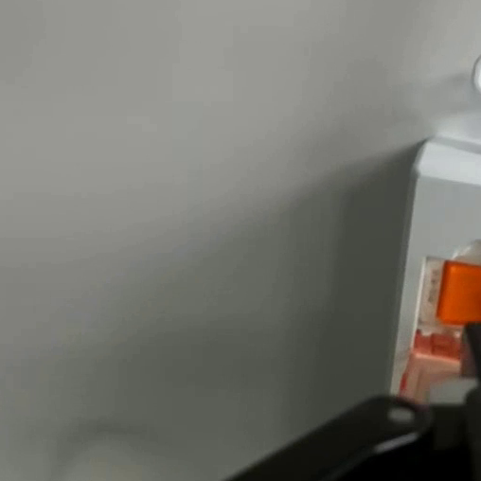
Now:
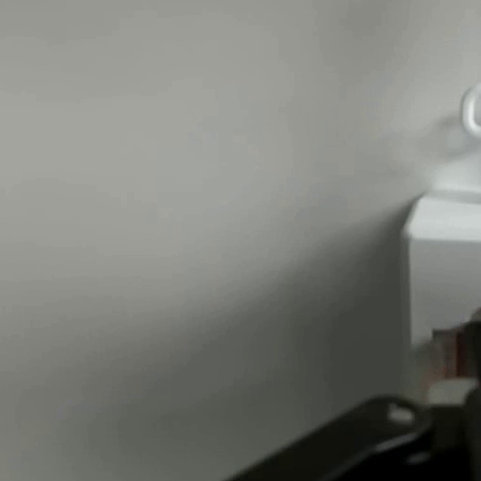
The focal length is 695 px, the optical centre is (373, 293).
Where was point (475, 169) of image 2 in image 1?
[476, 123]
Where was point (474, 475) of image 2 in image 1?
on the gripper
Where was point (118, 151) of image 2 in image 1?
[155, 67]
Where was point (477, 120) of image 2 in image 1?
out of view
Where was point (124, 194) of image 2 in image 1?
[155, 107]
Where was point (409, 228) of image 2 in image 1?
[417, 166]
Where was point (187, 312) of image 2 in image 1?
[200, 222]
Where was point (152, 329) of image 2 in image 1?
[165, 234]
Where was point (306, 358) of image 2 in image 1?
[303, 275]
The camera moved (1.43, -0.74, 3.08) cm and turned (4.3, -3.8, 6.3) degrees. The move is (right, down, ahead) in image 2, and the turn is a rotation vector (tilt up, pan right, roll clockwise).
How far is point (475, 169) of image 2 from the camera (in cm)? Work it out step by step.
In image 1: (476, 123)
Lens distortion: small
Corrected for the turn = (476, 123) rotated by (-4.3, 3.8, -6.3) degrees = (505, 163)
Shift in x = 505 - 475 = 30 px
Pixels from centre = 505 - 373 = 132 px
Depth = (focal length · move right - pixels from centre · move ahead) / shift = (695 · 1.43 - 132 · 3.08) / 30 = (993.85 - 406.56) / 30 = 587.29 / 30 = 19.6 cm
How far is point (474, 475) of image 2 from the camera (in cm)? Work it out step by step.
In image 1: it moves with the camera, so can't triangulate
Depth ≈ 9.8 cm
